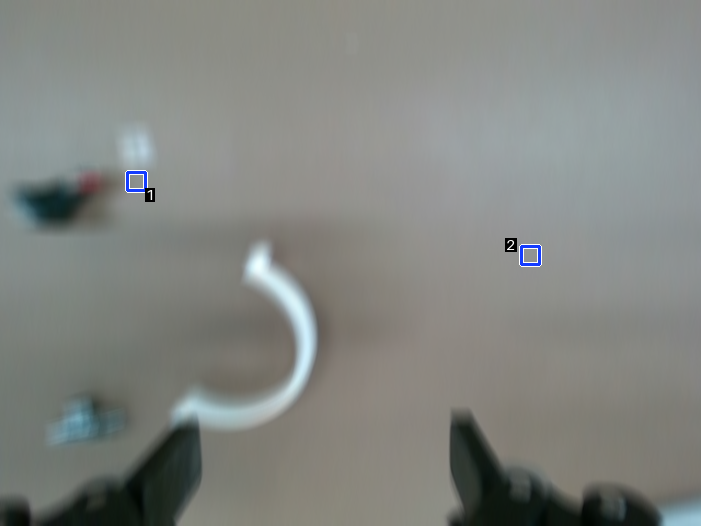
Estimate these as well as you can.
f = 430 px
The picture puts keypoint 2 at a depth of 38.9 cm.
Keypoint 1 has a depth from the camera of 38.9 cm.
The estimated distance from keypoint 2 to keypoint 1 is 37.0 cm.
